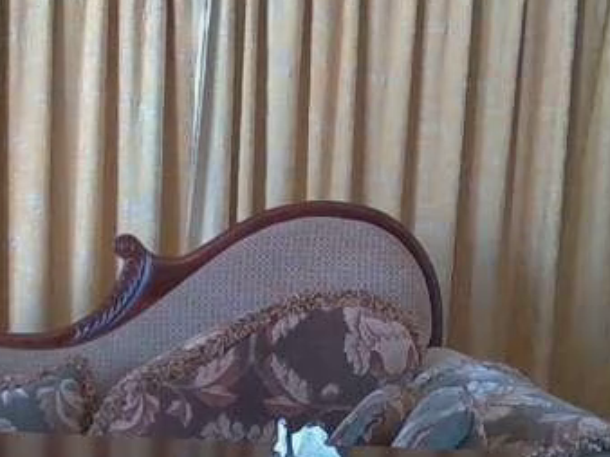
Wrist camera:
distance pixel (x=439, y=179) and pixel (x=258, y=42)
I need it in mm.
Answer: about 745 millimeters
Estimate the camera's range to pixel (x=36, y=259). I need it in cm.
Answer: about 223.9 centimeters
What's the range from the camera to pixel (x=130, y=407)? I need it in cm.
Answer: about 146.9 centimeters
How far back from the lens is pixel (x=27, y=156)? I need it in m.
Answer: about 2.248 meters
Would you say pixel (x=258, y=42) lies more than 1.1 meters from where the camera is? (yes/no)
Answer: yes
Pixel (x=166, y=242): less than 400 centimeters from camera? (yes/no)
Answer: yes
